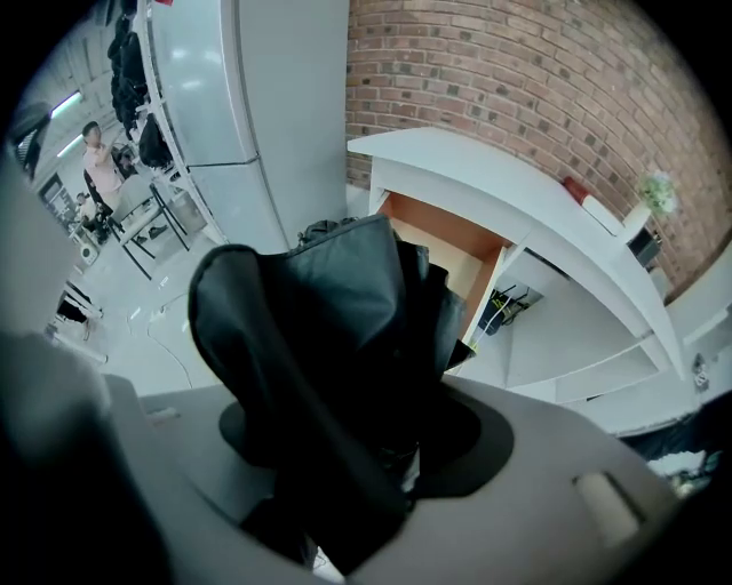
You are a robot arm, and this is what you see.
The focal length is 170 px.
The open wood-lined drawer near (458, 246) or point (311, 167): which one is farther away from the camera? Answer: point (311, 167)
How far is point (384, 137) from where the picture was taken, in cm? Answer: 29.3cm
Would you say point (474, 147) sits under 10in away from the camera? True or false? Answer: false
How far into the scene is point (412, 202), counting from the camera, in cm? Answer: 37.5cm
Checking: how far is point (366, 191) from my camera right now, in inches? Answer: 35.7in
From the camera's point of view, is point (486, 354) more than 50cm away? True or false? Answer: true
